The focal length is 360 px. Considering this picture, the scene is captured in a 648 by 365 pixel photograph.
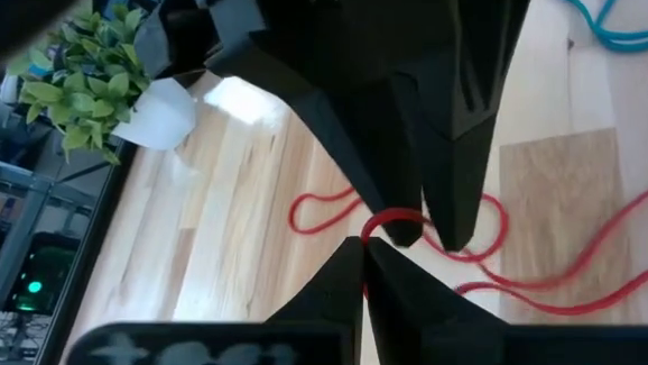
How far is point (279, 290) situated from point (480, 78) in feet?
0.633

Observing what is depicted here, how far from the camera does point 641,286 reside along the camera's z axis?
12.4 centimetres

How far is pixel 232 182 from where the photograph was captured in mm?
329

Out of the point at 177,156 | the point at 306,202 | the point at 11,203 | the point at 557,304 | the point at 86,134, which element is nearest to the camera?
the point at 557,304

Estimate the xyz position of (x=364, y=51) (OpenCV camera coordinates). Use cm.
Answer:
(1.2, -4.0, 11.0)

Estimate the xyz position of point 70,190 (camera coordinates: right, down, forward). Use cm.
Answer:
(-195.1, 6.1, 282.2)

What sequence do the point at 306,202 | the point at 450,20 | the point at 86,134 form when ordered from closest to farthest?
the point at 450,20, the point at 306,202, the point at 86,134

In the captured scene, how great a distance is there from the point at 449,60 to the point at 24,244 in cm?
316.8

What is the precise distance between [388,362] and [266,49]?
7.9cm

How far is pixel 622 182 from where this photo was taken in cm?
13.9

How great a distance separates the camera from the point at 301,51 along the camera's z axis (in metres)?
0.097

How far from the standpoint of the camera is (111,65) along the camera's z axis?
0.349m

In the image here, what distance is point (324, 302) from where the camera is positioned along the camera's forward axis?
6.6 centimetres

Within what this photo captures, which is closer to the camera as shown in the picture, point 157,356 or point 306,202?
point 157,356

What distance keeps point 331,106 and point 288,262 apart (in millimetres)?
165

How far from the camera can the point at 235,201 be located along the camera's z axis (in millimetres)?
314

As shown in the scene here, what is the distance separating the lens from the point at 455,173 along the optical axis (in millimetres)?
87

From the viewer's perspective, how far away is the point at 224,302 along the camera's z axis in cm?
27.3

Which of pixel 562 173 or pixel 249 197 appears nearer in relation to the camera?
pixel 562 173

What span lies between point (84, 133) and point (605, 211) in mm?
402

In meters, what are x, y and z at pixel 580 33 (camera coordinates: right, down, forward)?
(0.125, -0.073, 0.173)

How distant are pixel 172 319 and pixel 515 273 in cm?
27.7

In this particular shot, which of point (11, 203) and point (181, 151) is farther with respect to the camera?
point (11, 203)
